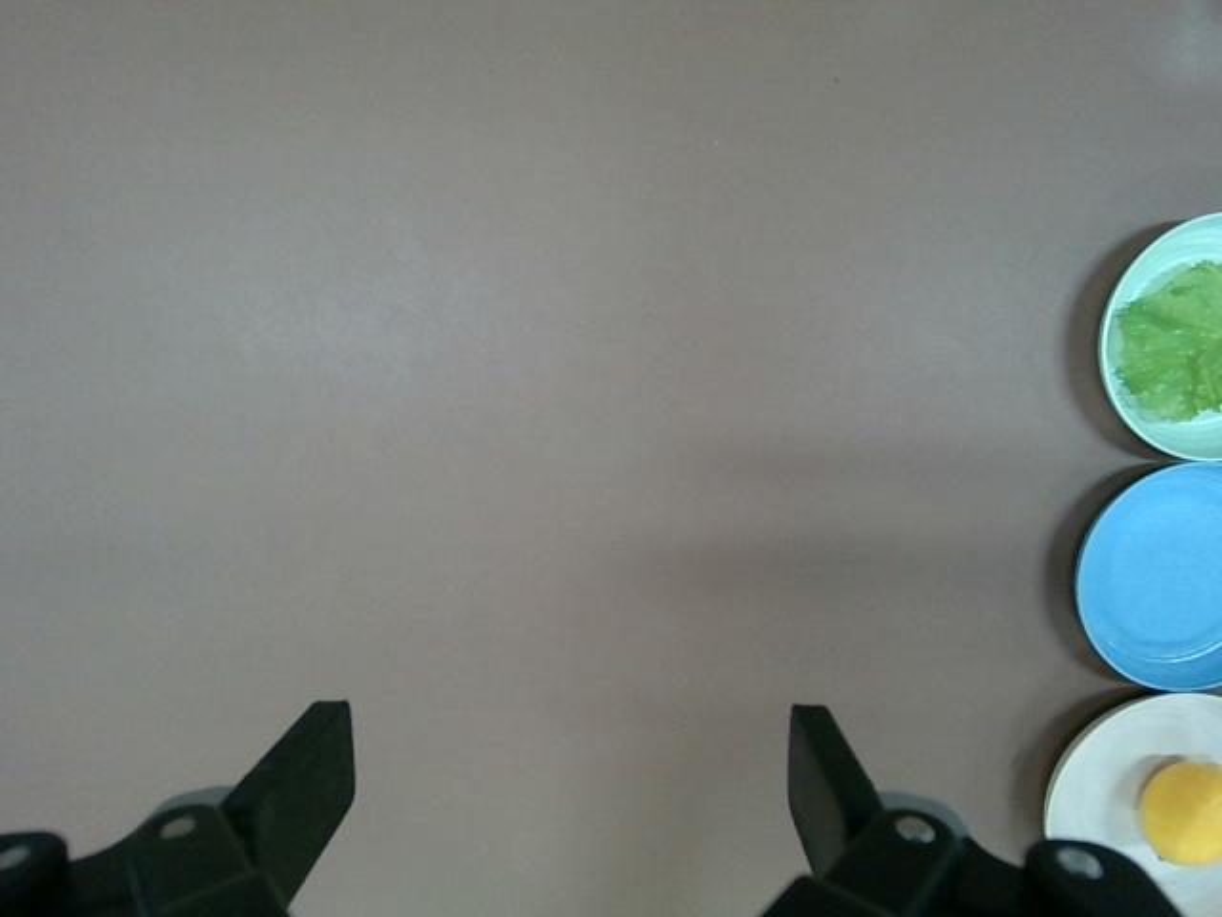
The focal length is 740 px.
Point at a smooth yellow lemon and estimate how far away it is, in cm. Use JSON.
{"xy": [1180, 801], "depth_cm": 63.0}
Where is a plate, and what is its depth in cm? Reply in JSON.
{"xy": [1148, 587], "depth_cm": 63.6}
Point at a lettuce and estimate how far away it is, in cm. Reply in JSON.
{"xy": [1169, 363], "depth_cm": 60.1}
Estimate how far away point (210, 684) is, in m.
0.64
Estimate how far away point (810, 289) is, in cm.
60.7
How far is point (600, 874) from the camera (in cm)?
66.9
